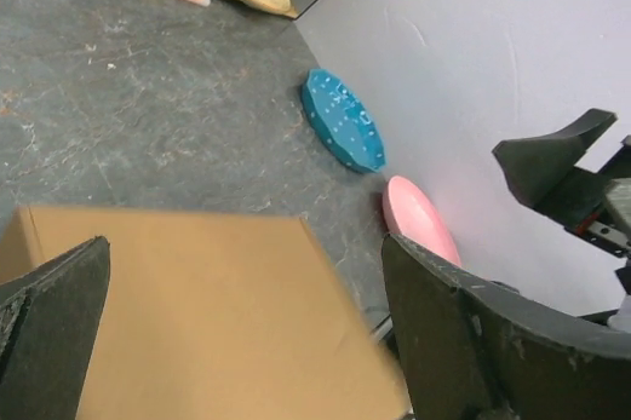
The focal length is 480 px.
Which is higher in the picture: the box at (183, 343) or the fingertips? The fingertips
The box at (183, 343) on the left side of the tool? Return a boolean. True
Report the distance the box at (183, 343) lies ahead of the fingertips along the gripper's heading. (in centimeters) 2.0
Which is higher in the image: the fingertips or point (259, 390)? The fingertips
